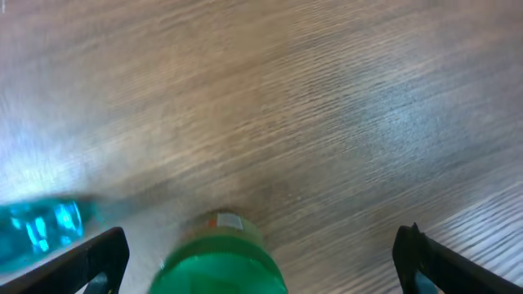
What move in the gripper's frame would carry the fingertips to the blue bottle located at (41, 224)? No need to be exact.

Left: 13 cm, down: 4 cm, forward: 5 cm

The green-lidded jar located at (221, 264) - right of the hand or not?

No

